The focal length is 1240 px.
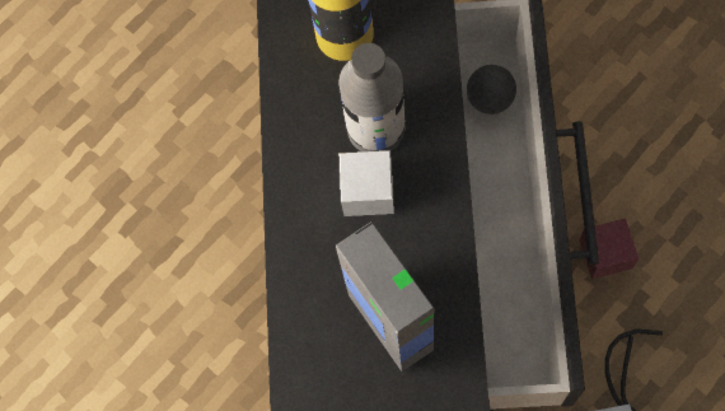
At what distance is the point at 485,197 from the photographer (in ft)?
4.482

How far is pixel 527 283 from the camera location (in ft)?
4.381

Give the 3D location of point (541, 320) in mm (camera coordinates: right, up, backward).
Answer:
(189, -121, -1323)

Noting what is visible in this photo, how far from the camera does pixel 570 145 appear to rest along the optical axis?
152.8 cm

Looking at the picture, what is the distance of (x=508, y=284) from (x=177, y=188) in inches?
17.60

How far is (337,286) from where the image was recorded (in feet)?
4.001

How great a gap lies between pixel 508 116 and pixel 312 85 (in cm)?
24.1

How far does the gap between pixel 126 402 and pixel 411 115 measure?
50.0 cm

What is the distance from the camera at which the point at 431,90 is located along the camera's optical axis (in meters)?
1.276

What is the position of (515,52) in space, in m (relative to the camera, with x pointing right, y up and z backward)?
(0.173, 0.173, -1.416)

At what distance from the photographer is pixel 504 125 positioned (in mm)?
1390

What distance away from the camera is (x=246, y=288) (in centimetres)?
149.5

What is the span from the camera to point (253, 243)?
1.511 m

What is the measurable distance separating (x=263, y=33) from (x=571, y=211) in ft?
1.467

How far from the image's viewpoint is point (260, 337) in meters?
1.476

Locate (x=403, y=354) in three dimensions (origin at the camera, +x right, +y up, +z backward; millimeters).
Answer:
(37, -133, -1117)
